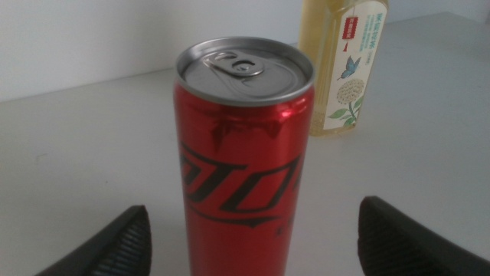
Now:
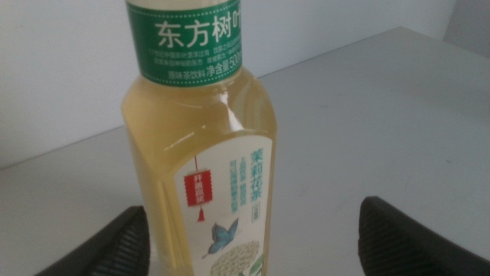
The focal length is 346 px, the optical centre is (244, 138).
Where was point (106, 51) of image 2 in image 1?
out of view
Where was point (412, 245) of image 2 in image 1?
on the gripper
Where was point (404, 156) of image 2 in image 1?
[453, 85]
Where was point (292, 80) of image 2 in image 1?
hidden
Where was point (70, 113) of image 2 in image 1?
[220, 32]
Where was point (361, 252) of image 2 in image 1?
on the gripper
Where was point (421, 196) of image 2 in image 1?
[466, 106]
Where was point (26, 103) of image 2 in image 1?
[198, 20]
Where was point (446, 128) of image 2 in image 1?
[486, 73]
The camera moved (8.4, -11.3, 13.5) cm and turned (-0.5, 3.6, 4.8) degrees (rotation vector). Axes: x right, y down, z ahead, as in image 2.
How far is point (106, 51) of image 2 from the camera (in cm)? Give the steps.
In image 1: out of view, so can't triangulate
Estimated depth ~ 30.1 cm
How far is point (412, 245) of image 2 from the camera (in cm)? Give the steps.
In image 1: it moves with the camera, so can't triangulate
Estimated depth ~ 8.6 cm
